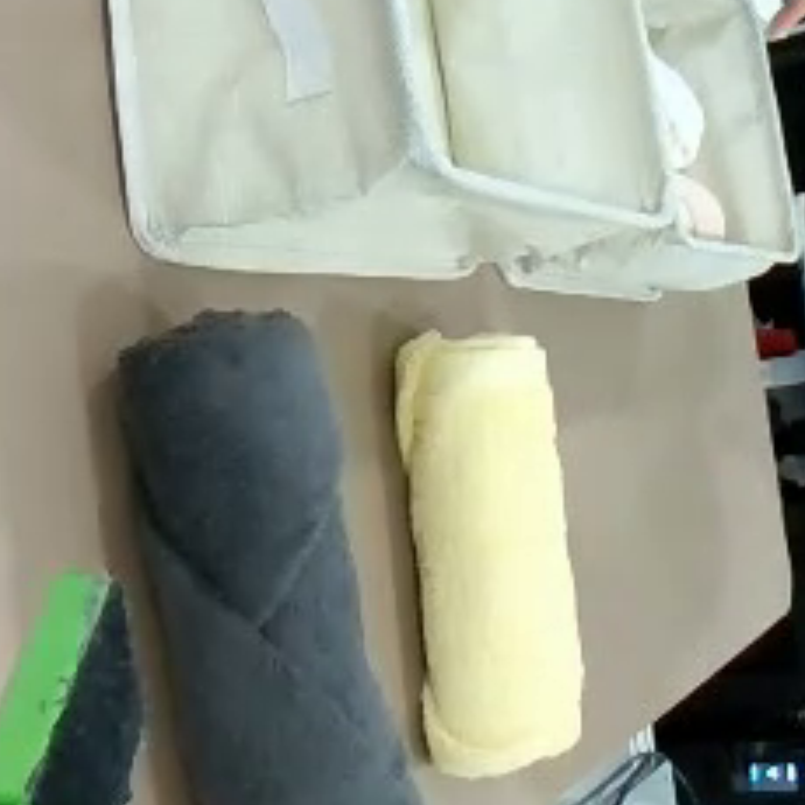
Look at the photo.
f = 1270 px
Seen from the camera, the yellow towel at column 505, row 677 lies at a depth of 57.0 centimetres.
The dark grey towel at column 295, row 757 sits 40.9 centimetres from the camera.
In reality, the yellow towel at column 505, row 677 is 7.3 centimetres wide.
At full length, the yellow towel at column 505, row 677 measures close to 20.8 centimetres.
